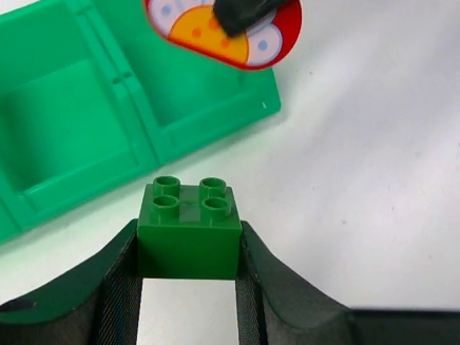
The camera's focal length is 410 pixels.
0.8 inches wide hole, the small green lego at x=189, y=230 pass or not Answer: Nope
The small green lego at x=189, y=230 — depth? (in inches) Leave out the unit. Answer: 5.0
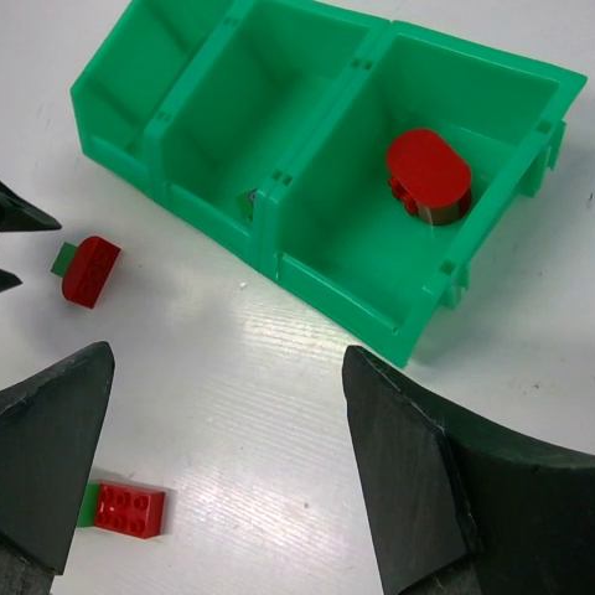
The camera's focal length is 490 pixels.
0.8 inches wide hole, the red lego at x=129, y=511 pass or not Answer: Nope
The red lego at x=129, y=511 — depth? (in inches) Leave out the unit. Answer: 14.0
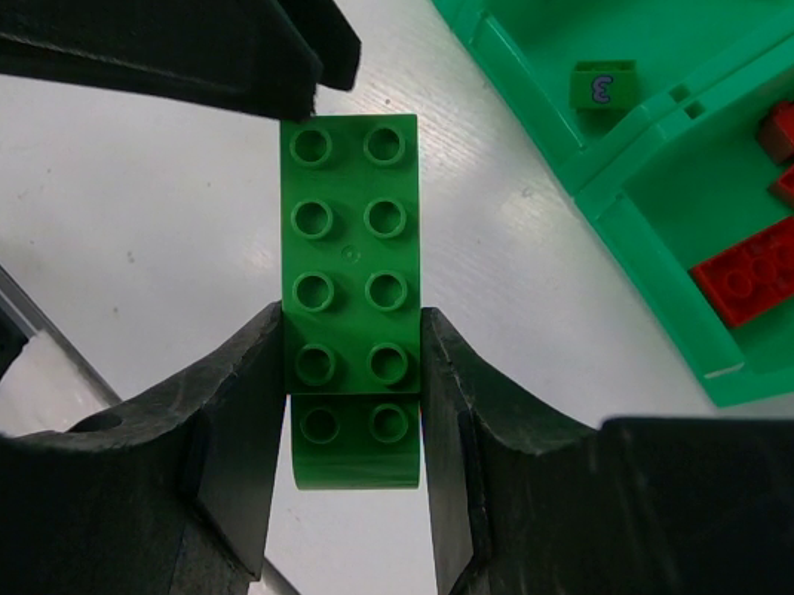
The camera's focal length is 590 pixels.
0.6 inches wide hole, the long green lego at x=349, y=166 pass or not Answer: Nope
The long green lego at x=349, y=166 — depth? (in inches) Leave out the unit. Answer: 5.0
